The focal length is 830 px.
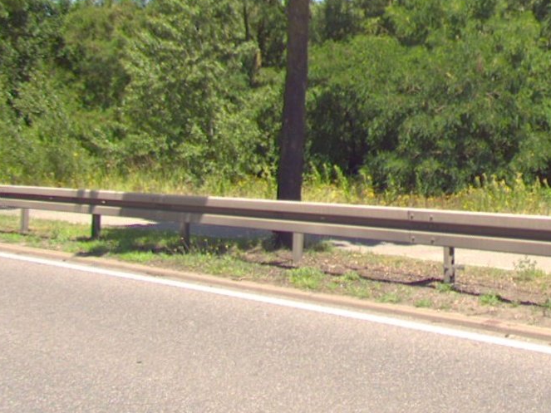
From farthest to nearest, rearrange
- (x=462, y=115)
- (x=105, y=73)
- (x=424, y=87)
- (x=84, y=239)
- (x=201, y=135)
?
(x=105, y=73), (x=201, y=135), (x=424, y=87), (x=462, y=115), (x=84, y=239)

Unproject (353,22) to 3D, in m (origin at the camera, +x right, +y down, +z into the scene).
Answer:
(2.63, -6.00, 27.41)

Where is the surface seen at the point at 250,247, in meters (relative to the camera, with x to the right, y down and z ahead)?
(-0.27, 0.47, 10.41)

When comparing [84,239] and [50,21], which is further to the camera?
[50,21]

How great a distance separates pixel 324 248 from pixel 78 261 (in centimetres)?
292

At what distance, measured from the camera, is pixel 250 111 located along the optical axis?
26.4m

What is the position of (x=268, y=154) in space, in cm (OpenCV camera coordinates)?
(-19, -177, 2884)

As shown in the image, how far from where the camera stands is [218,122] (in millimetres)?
25846

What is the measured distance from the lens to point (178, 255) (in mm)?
10018

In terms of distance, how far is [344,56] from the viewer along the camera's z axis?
23456 mm

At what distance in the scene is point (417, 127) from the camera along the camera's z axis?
57.4ft

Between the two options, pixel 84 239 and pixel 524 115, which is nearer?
pixel 84 239

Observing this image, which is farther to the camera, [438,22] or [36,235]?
[438,22]

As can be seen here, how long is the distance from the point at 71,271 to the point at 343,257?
10.1 feet

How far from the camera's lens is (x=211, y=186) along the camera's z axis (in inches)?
891

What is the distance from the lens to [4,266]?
1044cm

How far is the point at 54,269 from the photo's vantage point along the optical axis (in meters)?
10.1

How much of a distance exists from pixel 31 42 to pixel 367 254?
38.0m

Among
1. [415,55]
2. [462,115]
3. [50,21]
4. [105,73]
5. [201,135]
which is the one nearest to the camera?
[462,115]

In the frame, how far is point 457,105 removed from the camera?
17.6 meters

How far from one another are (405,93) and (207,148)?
23.4ft

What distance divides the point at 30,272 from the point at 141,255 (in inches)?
47.3

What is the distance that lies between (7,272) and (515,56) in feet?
40.4
